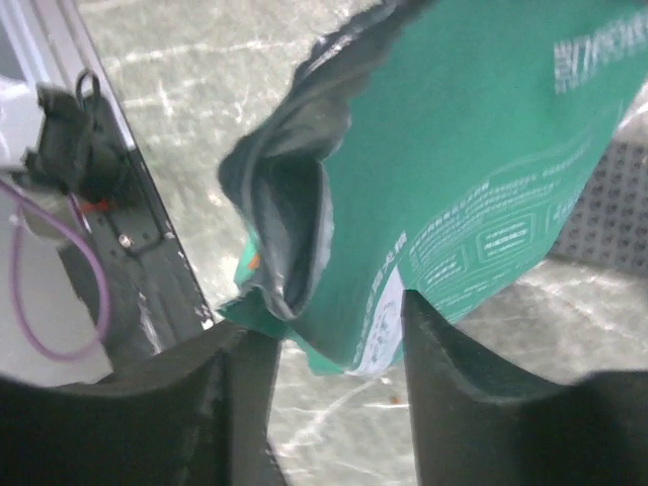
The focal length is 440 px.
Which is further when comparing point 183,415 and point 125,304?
point 125,304

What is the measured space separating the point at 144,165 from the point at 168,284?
0.14 metres

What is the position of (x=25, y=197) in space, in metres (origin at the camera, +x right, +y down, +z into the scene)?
(-0.339, -0.051, 0.524)

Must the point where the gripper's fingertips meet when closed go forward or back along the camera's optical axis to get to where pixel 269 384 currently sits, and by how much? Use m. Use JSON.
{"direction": "back", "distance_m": 0.025}

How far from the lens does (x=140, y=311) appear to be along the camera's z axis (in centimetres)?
48.9

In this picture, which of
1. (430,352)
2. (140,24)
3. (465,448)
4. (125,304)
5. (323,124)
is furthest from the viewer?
(140,24)

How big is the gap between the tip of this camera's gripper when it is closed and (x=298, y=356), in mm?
329

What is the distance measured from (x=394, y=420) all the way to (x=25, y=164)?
400mm

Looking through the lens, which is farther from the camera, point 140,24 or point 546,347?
point 140,24

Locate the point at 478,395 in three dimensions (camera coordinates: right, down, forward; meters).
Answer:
(0.021, 0.021, 0.058)

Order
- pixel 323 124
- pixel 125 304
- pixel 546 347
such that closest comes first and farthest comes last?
pixel 323 124 < pixel 546 347 < pixel 125 304

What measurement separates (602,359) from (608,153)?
0.676 ft

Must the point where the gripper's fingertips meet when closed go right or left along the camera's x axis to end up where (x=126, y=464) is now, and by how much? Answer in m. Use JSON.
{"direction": "left", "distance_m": 0.031}

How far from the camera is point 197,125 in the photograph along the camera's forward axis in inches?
20.23

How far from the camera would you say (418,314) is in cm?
11.3

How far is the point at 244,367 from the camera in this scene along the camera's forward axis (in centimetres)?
9.9

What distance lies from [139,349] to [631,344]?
1.658ft

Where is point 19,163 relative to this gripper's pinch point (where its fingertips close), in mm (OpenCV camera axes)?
(-250, -82, 220)

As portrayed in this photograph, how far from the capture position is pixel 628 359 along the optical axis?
16.09 inches

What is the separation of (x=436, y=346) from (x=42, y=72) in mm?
629

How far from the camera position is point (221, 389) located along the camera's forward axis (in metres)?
0.08

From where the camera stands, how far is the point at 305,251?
11.6 centimetres

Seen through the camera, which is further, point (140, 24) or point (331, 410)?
point (140, 24)

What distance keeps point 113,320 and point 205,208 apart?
0.508 ft

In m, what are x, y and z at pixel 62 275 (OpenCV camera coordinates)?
(-0.289, 0.036, 0.508)

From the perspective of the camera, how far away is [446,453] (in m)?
0.07

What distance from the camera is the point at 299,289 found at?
119mm
